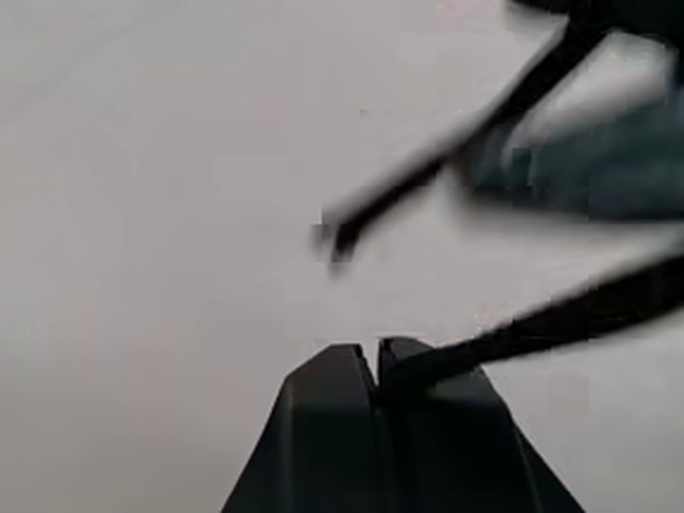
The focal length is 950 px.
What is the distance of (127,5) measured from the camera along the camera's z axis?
46.8cm

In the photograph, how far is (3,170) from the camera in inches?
12.70

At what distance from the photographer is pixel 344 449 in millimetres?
73

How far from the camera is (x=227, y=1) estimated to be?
497 millimetres

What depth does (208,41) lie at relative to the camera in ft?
1.470

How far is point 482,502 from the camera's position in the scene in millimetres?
69

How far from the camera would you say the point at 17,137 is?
34.3cm

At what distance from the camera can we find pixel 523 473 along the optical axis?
72 millimetres

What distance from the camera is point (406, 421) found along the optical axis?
7.7 centimetres
